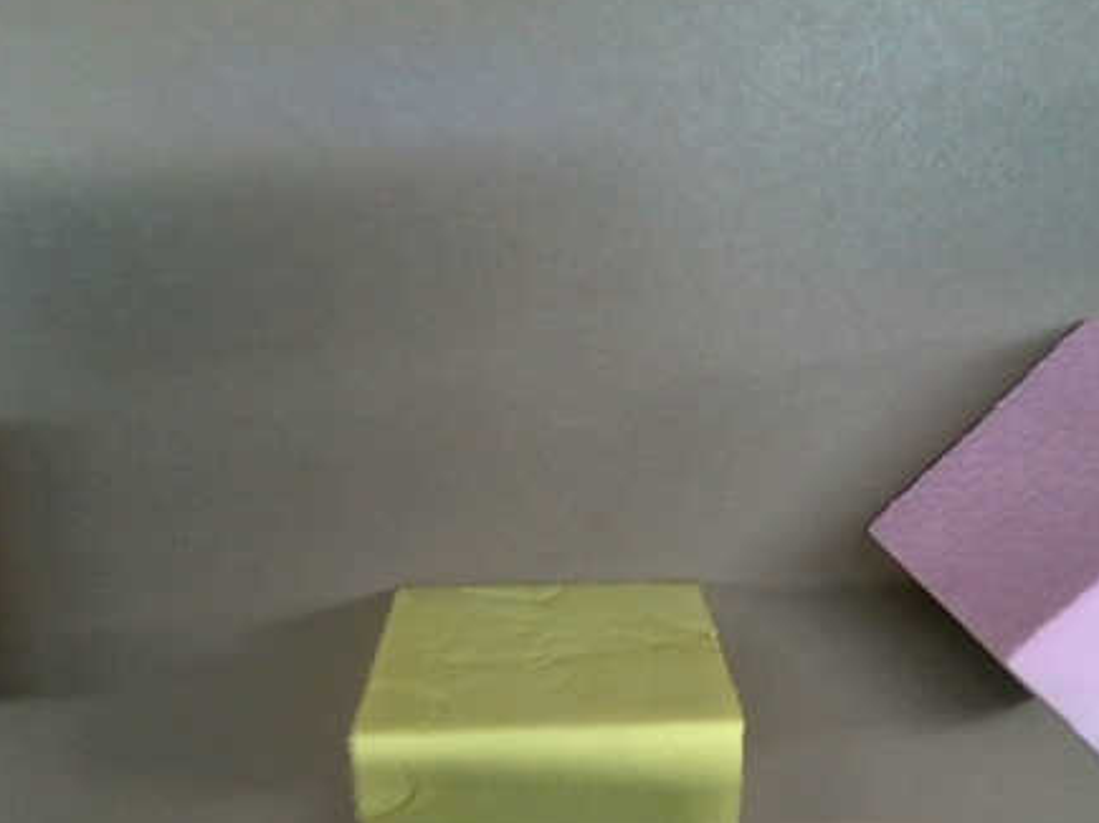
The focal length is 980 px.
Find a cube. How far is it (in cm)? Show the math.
Position in the image: (550, 730)
Endpoints: (359, 804), (739, 792)
Size in pixels = sqrt((739 - 359)^2 + (804 - 792)^2) = 380 px
Real size: about 6.1 cm
Distance = focal length * real size / size in pixels = 980 * 6.1 / 380 = 15.7 cm
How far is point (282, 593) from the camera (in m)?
0.21
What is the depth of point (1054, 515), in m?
0.16
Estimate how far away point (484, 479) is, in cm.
20.0
